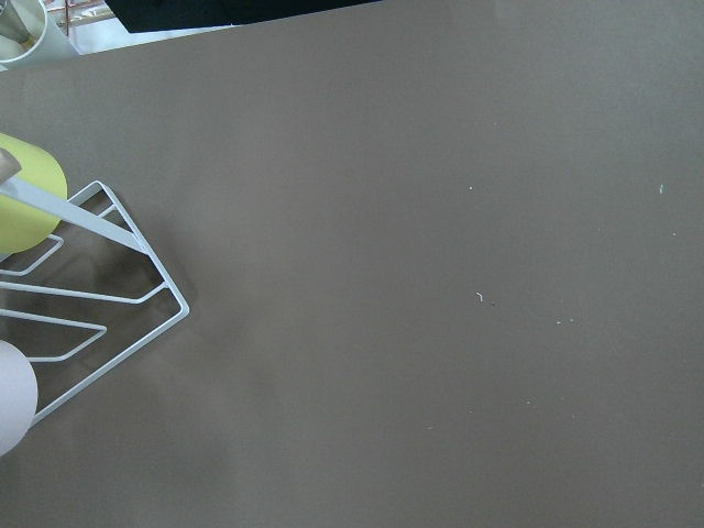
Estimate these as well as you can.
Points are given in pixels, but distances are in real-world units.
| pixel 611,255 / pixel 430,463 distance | 20.9 centimeters |
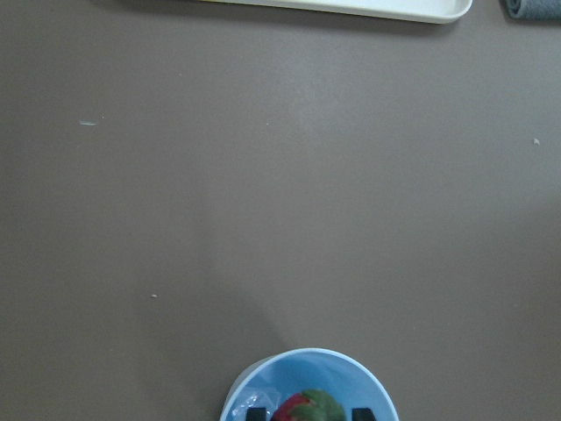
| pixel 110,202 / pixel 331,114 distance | 16.1 centimeters |
